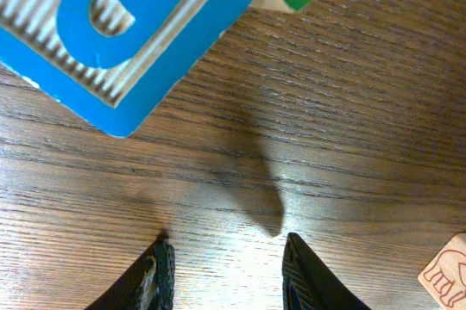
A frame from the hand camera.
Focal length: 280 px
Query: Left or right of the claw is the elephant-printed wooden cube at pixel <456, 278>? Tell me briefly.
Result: Should be right.
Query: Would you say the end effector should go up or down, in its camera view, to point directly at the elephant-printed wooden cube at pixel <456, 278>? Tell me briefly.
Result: The gripper should go down.
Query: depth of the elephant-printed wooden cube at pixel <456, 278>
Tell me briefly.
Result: 11.5 centimeters from the camera.
